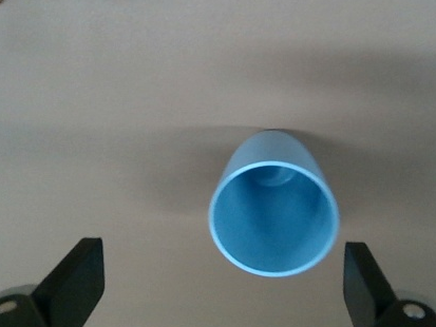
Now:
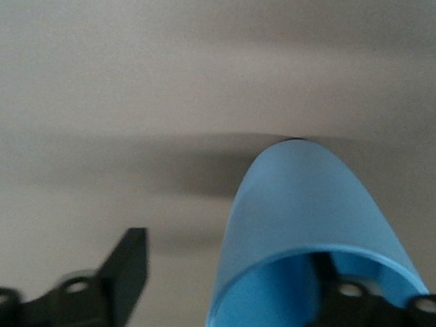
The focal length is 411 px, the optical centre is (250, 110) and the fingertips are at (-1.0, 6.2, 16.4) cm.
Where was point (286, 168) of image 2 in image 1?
[262, 141]
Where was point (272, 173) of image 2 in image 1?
[254, 144]
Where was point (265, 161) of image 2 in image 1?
[251, 141]
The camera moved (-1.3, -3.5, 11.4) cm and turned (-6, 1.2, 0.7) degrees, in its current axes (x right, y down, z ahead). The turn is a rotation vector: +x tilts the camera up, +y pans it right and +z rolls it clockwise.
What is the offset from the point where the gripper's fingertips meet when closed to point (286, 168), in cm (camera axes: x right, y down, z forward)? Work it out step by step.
In image 1: (262, 141)
Lens distortion: small
Without the rotation = (262, 141) rotated by (6, -1.2, -0.7) degrees = (253, 98)
Disparity in y = 98 - 168 = -70 px
Pixels from centre = 98 - 110 = -12 px
Depth = (focal length × move down - pixels from centre × move ahead) / disparity = (411 × (-3.5) - (-12) × 11.4) / (-70) = (-1438.5 - (-136.8)) / (-70) = -1301.7 / (-70) = 18.6 cm
Right of the camera = (x - centre x) × depth / focal length = (286 - 250) × 18.6 / 411 = 1.6 cm
Down from the camera = (y - centre y) × depth / focal length = (168 - 110) × 18.6 / 411 = 2.6 cm
Offset = (right, down, depth) - fingertips = (1.6, 2.6, 18.6) - (-1.0, 6.2, 16.4) = (2.6, -3.6, 2.2) cm
Between the fingers? no
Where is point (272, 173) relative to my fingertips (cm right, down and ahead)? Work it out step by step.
In image 1: (254, 144)
Lens distortion: small
Without the rotation = (254, 144) rotated by (6, -1.2, -0.7) degrees = (246, 101)
Disparity in y = 101 - 173 = -72 px
Pixels from centre = 101 - 110 = -9 px
Depth = (focal length × move down - pixels from centre × move ahead) / disparity = (411 × (-3.5) - (-9) × 11.4) / (-72) = (-1438.5 - (-102.6)) / (-72) = -1335.9 / (-72) = 18.6 cm
Right of the camera = (x - centre x) × depth / focal length = (272 - 250) × 18.6 / 411 = 1.0 cm
Down from the camera = (y - centre y) × depth / focal length = (173 - 110) × 18.6 / 411 = 2.9 cm
Offset = (right, down, depth) - fingertips = (1.0, 2.9, 18.6) - (-1.0, 6.2, 16.4) = (2.0, -3.3, 2.2) cm
Between the fingers? no
